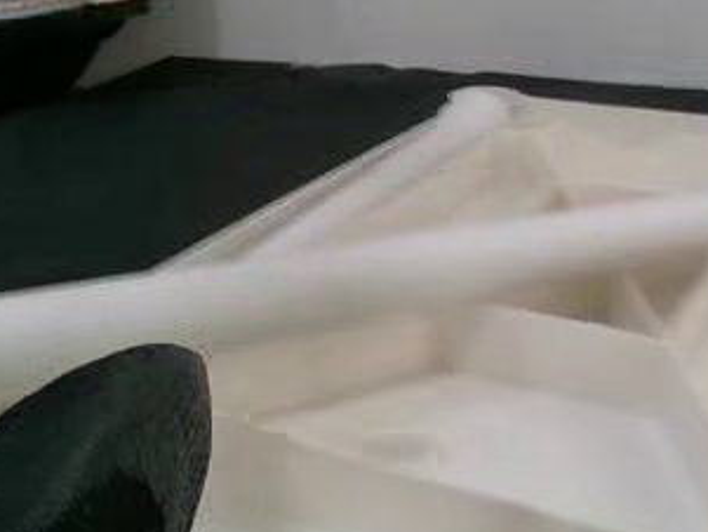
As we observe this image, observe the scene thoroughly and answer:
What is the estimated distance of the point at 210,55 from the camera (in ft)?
2.96

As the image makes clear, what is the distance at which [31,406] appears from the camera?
8.3 cm

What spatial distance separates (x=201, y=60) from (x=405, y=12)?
208 millimetres

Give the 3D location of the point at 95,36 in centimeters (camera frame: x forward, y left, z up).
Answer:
(81.5, 21.6, 19.3)

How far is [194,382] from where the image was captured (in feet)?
0.32

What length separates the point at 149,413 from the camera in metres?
0.08

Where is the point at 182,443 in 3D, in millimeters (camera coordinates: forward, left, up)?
(91, 16, -17)

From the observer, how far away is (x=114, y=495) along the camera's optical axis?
0.07m

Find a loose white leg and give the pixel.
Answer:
[274, 283]

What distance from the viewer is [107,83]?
883mm

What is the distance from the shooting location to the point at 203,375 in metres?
0.10

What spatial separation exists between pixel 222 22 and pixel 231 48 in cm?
2.5

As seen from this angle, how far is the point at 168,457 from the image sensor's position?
8.6cm
